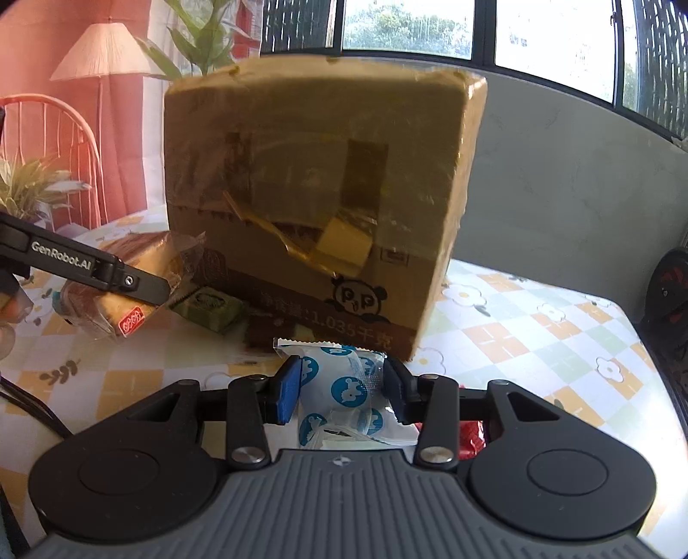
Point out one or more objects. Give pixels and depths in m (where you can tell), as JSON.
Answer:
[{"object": "green wrapped snack", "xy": [209, 308], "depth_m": 0.277}, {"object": "brown snack", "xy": [271, 333]}, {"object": "checked flower-print cloth", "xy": [516, 336], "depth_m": 0.299}, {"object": "wrapped bread slice pack", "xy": [123, 301], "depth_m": 0.149}, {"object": "red wrapper", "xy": [471, 439], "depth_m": 0.153}, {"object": "chair", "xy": [47, 129]}]

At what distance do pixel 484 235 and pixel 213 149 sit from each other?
140.4 centimetres

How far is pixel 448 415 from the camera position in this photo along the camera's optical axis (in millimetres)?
71

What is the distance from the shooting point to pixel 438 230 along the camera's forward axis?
0.199 m

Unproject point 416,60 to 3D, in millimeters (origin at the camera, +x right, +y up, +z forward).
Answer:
(341, 1017, 1175)

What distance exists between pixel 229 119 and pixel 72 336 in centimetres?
25.7

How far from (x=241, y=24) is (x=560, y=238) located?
5.026 feet

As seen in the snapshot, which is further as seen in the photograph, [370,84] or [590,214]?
[590,214]

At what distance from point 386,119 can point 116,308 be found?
0.194 metres

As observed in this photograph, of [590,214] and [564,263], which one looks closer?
[590,214]

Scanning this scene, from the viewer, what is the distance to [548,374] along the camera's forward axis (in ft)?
0.803

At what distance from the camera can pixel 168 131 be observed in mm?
263

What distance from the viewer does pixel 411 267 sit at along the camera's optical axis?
21.8 cm

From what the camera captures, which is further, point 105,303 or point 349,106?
point 349,106

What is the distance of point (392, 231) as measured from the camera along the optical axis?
213mm

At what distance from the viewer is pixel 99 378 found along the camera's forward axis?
0.200 m

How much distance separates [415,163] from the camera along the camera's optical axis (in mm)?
187

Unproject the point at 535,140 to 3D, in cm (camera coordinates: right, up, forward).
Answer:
(84.6, 62.7, 111.0)
